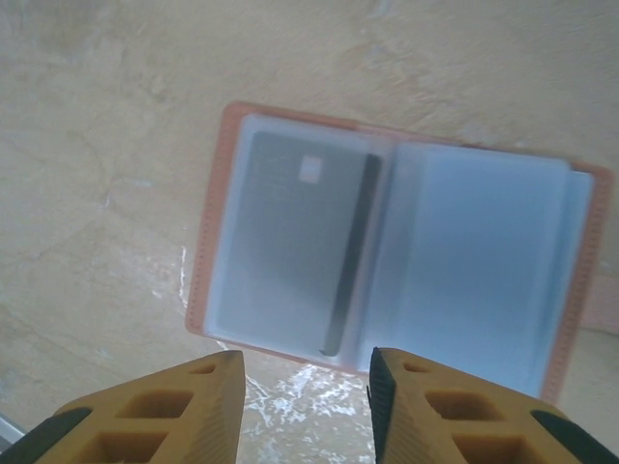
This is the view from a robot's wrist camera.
How much more forward travel do the fingers need to be level with the dark credit card at (291, 241) in cm? Answer in a sentence.
It's 7.2 centimetres.
How much more forward travel do the fingers need to be level with the card holder at (570, 290) in cm? Answer in a sentence.
It's 5.6 centimetres.
hmm, the card holder at (570, 290)... left of my hand or right? Answer in a sentence.
For the card holder at (570, 290), it's right.
